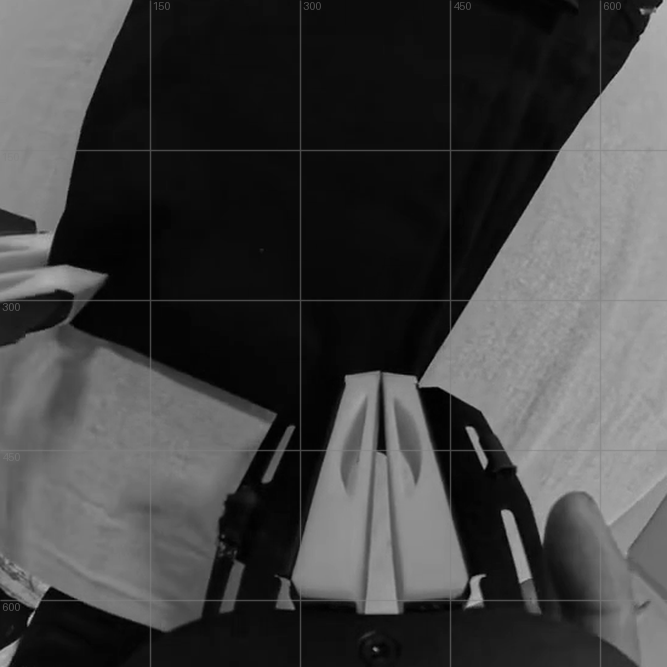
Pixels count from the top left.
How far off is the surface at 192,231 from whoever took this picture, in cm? 19.5
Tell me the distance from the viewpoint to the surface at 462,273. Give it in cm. 20.1
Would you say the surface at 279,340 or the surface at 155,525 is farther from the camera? surface at 155,525
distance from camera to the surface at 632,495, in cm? 24.1
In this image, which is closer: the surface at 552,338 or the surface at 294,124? surface at 294,124
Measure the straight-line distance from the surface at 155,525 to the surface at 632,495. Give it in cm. 47.3
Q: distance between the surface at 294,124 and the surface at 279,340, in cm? 12.8
